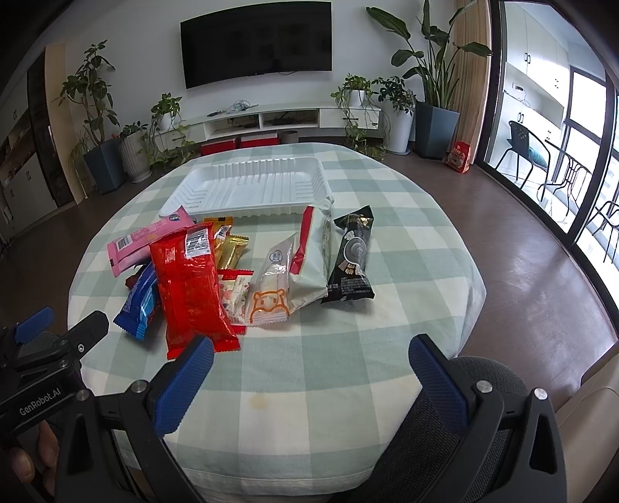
the spot at pixel (254,235) further than 20 inches from cam
(A) No (B) Yes
(A) No
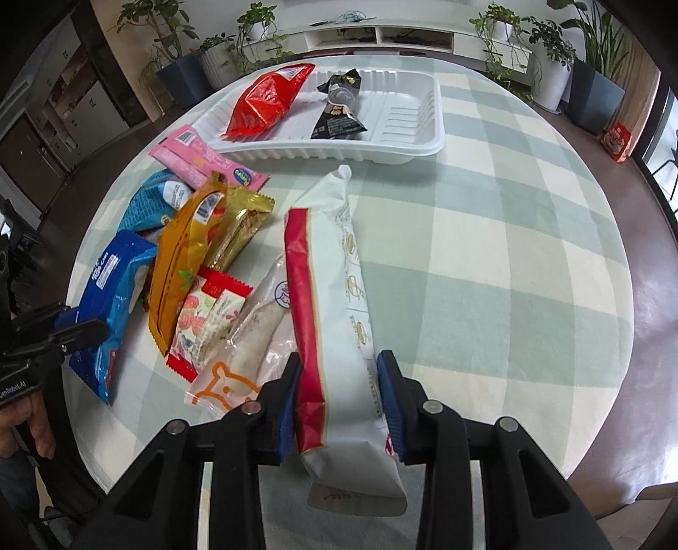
the spot at pixel (229,395) further than 7 inches from cam
(A) No (B) Yes
(A) No
